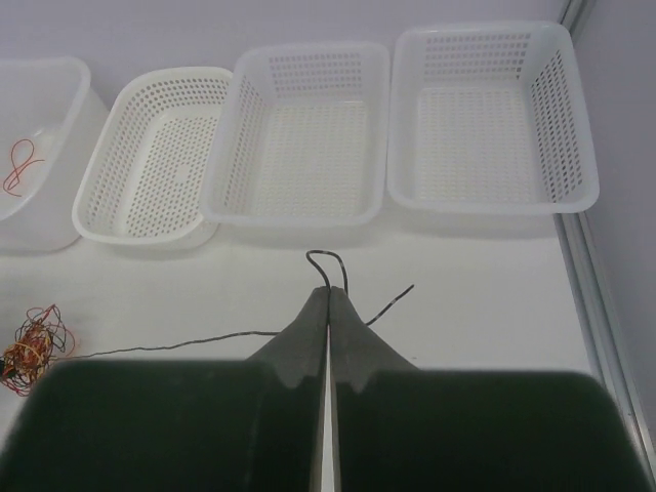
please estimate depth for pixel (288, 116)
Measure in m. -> 0.78 m from the camera.
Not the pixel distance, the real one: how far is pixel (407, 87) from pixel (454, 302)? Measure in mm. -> That's roughly 379 mm.
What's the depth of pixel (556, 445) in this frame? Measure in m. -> Depth: 0.03 m.
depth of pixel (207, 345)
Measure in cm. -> Approximately 60 cm.
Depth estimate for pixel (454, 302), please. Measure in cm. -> Pixel (454, 302) sits about 59 cm away.
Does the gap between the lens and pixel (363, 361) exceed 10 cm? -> No
